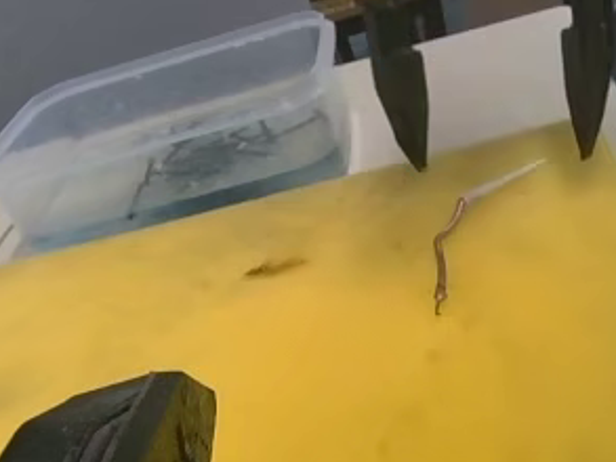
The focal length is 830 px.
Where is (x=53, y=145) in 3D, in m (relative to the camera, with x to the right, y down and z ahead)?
(-0.154, -0.050, 0.539)

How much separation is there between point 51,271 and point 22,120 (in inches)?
5.37

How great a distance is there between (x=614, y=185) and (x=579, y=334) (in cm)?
9.6

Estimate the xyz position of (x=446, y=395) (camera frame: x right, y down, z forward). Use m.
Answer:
(0.043, 0.051, 0.249)

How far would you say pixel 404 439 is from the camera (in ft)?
0.782

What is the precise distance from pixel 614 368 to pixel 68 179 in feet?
1.059

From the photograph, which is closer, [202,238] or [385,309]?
[385,309]

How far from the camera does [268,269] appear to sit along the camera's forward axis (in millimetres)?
361

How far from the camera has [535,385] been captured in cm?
24.0

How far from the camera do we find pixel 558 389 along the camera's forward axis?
0.235 m

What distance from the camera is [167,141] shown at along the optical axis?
441 mm

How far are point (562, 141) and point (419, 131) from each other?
6.6 centimetres

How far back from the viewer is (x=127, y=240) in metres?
0.439

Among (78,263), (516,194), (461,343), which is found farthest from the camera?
(78,263)

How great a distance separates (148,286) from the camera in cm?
38.5

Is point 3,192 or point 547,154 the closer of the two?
point 547,154

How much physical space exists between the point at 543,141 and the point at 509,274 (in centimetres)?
10.7

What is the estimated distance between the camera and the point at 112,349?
1.129 ft

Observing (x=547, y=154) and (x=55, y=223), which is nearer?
(x=547, y=154)

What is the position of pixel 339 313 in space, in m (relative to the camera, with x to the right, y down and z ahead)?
(0.012, 0.032, 0.311)

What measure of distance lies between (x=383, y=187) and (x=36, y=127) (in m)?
0.249

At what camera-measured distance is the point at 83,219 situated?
481 mm

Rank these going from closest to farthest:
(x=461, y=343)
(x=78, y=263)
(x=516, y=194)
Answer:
(x=461, y=343)
(x=516, y=194)
(x=78, y=263)
